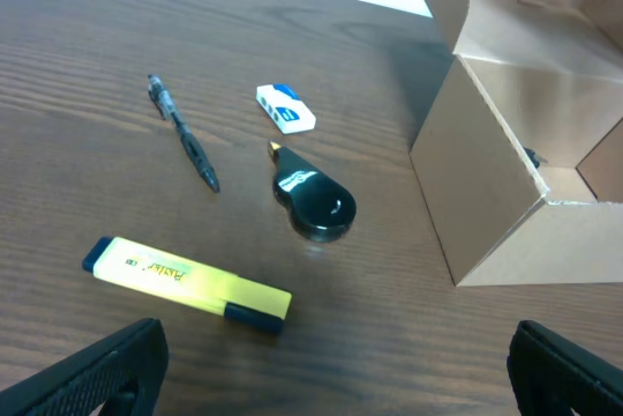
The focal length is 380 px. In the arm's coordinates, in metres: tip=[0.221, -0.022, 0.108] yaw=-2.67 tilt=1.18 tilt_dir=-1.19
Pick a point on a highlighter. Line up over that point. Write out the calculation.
Highlighter: at (122, 261)
Going straight down, the gripper lands: below the image
Gap right in the image ≈ -0.097 m
Gap up in the image ≈ 0.075 m
Image right, in the arm's axes = (cos(yaw), sin(yaw)) = (cos(-2.67), sin(-2.67)) = (-0.891, -0.454)
Image up, in the arm's axes = (-sin(yaw), cos(yaw)) = (0.454, -0.891)
Move = gap right × image right + gap up × image up = -0.097 × (-0.891, -0.454) + 0.075 × (0.454, -0.891) = (0.120, -0.023) m
Target = tip + move = (0.221, -0.022) + (0.120, -0.023) = (0.341, -0.045) m
Length of the move = √(0.120² + (-0.023)²) = 0.122 m
Already lined up (within 0.02 m)? 0.122 ≥ 0.02, so no
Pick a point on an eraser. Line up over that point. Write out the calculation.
Eraser: at (287, 110)
Going straight down, the gripper lands: below the image
Gap right in the image ≈ -0.021 m
Gap up in the image ≈ 0.234 m
Image right, in the arm's axes = (cos(yaw), sin(yaw)) = (cos(-2.67), sin(-2.67)) = (-0.891, -0.454)
Image up, in the arm's axes = (-sin(yaw), cos(yaw)) = (0.454, -0.891)
Move = gap right × image right + gap up × image up = -0.021 × (-0.891, -0.454) + 0.234 × (0.454, -0.891) = (0.125, -0.199) m
Target = tip + move = (0.221, -0.022) + (0.125, -0.199) = (0.346, -0.221) m
Length of the move = √(0.125² + (-0.199)²) = 0.235 m
Already lined up (within 0.02 m)? 0.235 ≥ 0.02, so no
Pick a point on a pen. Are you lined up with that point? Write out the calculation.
Pen: at (159, 94)
Going straight down, the gripper lands: below the image
Gap right in the image ≈ -0.126 m
Gap up in the image ≈ 0.235 m
Image right, in the arm's axes = (cos(yaw), sin(yaw)) = (cos(-2.67), sin(-2.67)) = (-0.891, -0.454)
Image up, in the arm's axes = (-sin(yaw), cos(yaw)) = (0.454, -0.891)
Move = gap right × image right + gap up × image up = -0.126 × (-0.891, -0.454) + 0.235 × (0.454, -0.891) = (0.219, -0.152) m
Target = tip + move = (0.221, -0.022) + (0.219, -0.152) = (0.440, -0.174) m
Length of the move = √(0.219² + (-0.152)²) = 0.267 m
Lined up (within 0.02 m)? 0.267 ≥ 0.02, so no
